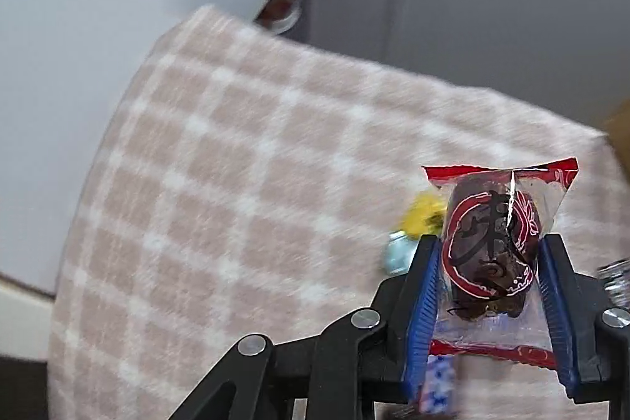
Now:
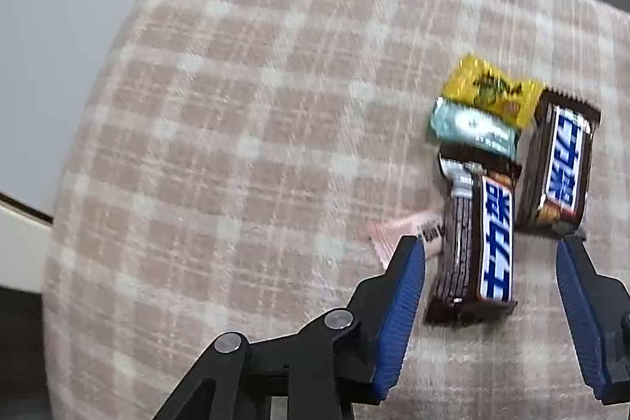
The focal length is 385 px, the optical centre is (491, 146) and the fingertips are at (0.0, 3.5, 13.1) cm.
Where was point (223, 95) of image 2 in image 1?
[204, 218]
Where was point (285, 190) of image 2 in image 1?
[262, 312]
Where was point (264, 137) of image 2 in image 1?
[242, 262]
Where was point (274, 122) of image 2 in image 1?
[251, 249]
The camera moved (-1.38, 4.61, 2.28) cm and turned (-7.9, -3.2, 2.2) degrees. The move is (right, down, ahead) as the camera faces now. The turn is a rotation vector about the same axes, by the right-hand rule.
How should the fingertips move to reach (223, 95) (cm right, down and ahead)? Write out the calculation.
In image 1: (204, 218)
Lens distortion: too large to triangulate
Estimated depth ≈ 15.6 cm
Right of the camera ≈ -13.2 cm
Down from the camera ≈ -2.5 cm
From the fingertips = (right, down, depth) - fingertips = (-13.2, -2.5, 15.6) - (0.0, 3.5, 13.1) = (-13.2, -6.0, 2.5) cm
Between the fingers? no
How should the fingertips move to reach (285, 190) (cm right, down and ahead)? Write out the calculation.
In image 1: (262, 312)
Lens distortion: too large to triangulate
Estimated depth ≈ 15.3 cm
Right of the camera ≈ -9.1 cm
Down from the camera ≈ 2.0 cm
From the fingertips = (right, down, depth) - fingertips = (-9.1, 2.0, 15.3) - (0.0, 3.5, 13.1) = (-9.1, -1.5, 2.2) cm
Between the fingers? no
